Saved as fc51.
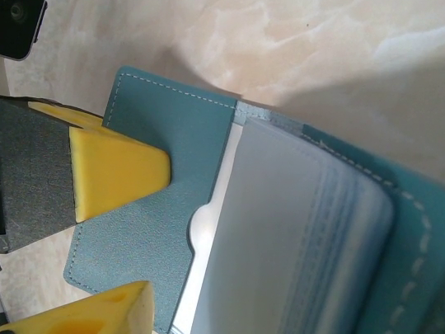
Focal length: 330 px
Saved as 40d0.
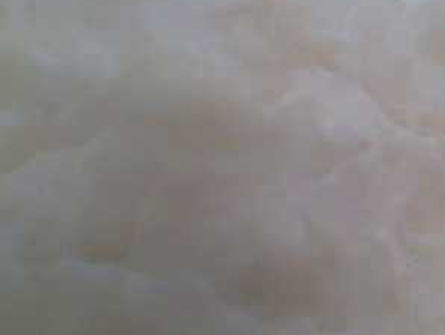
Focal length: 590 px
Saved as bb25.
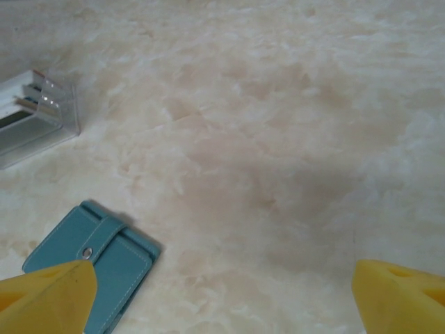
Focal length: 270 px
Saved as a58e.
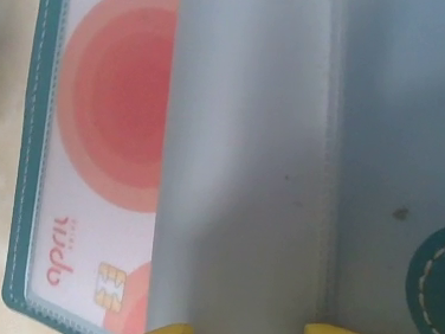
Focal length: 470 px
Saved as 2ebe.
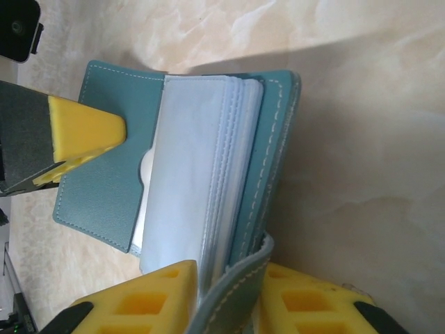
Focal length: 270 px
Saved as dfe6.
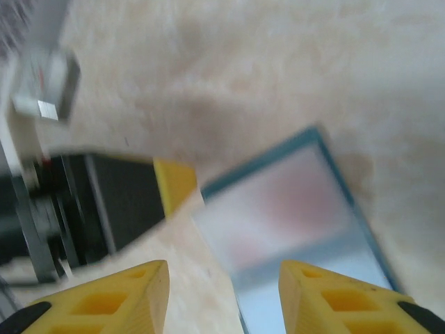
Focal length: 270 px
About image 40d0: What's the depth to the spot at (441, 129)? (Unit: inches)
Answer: 7.1 inches
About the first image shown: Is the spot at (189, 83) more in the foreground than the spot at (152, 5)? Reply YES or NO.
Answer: YES
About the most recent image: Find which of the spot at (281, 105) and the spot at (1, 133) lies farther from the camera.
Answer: The spot at (281, 105)
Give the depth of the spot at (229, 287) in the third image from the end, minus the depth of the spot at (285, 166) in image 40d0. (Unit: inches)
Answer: -2.7 inches
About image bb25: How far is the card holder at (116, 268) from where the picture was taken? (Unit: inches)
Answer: 8.8 inches
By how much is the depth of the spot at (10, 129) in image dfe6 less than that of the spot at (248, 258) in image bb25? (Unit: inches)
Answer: 2.8 inches
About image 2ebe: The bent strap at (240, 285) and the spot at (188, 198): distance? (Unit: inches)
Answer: 1.6 inches
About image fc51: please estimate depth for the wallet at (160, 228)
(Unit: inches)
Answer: 5.3 inches
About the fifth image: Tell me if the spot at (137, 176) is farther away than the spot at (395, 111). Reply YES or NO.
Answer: YES
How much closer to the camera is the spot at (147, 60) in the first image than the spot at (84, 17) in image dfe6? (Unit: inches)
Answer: 10.8 inches
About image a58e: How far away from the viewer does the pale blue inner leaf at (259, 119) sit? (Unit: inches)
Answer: 3.4 inches
